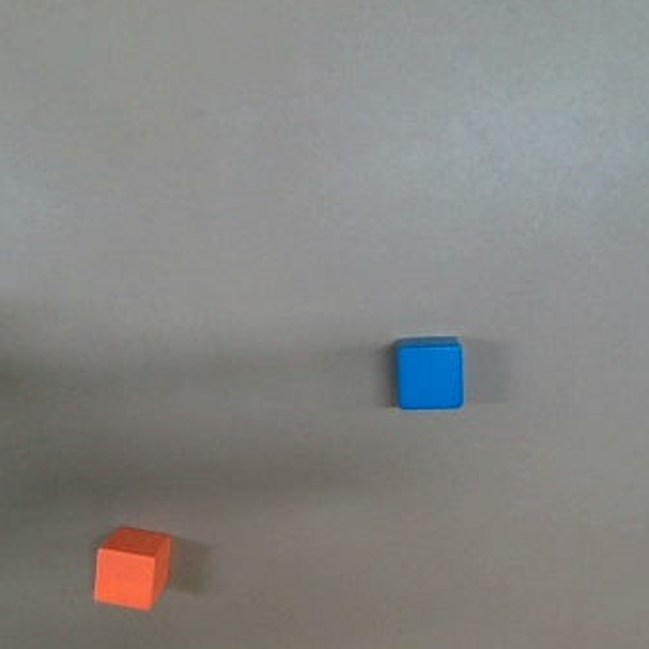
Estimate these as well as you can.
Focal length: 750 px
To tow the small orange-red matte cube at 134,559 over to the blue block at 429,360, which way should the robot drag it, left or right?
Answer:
right
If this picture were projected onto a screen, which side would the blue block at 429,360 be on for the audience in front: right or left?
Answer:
right
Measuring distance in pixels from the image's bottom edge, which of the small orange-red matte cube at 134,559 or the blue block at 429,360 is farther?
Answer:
the blue block
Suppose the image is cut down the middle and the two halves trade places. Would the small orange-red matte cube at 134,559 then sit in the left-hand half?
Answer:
no
